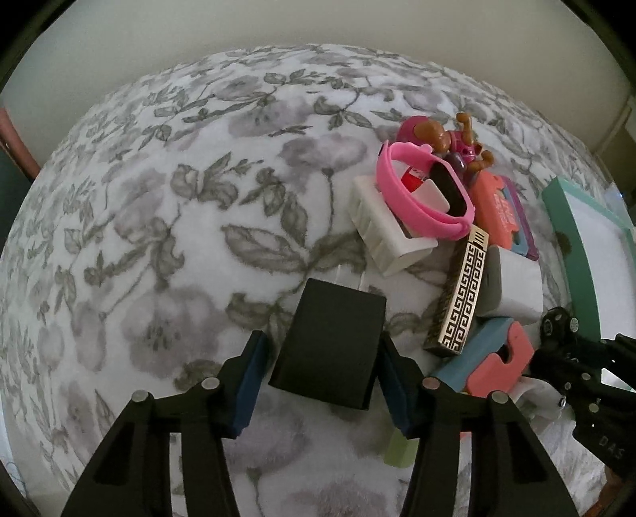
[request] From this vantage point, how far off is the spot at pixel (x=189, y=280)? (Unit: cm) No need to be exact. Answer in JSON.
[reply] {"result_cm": 13}
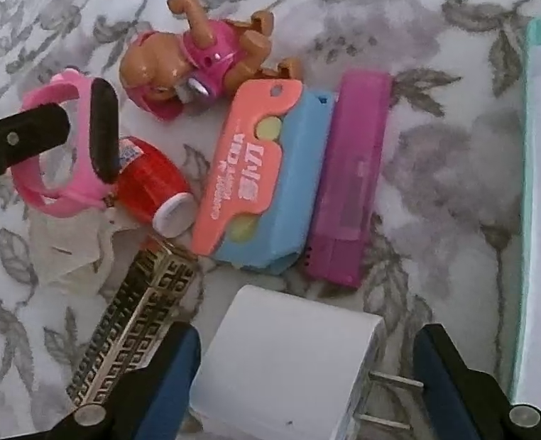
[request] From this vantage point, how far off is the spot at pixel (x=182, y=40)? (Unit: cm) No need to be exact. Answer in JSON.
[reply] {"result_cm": 17}
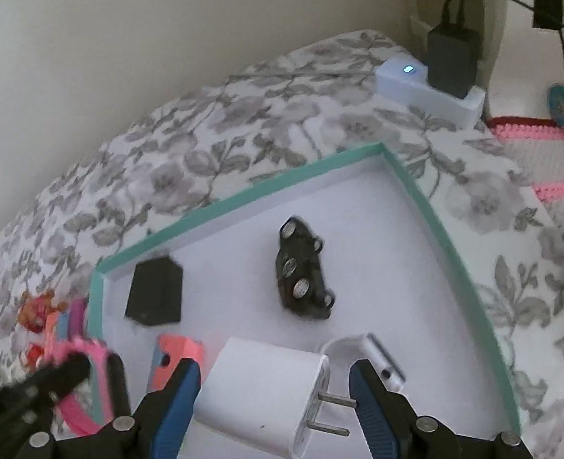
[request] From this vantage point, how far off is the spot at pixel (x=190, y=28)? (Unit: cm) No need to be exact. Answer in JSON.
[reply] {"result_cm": 39}
